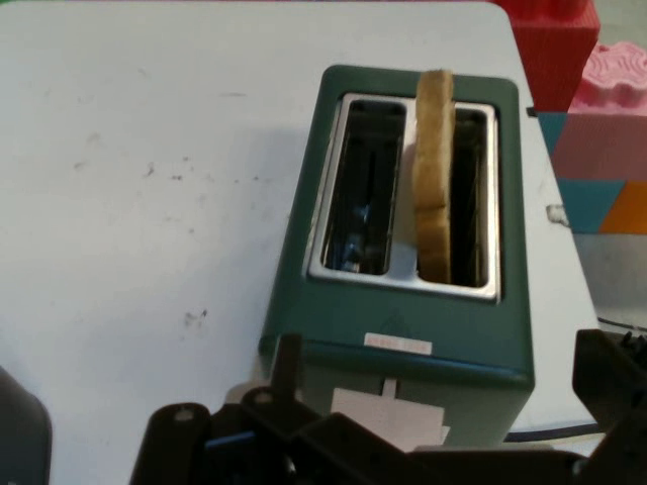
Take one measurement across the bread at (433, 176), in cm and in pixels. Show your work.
True size ≈ 1.8 cm
Edges: (412, 176), (450, 177)
Size in the image = √((450 - 412)² + (177 - 176)²) = 38 px
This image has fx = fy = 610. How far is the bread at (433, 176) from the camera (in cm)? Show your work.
Depth = focal length · true size / size in the image = 610 · 1.8 / 38 = 28.9 cm
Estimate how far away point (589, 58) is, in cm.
100.5
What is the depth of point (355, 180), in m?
0.433
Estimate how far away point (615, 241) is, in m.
1.223
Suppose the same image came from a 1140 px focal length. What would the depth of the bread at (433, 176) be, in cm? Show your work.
Depth = focal length · true size / size in the image = 1140 · 1.8 / 38 = 54.0 cm
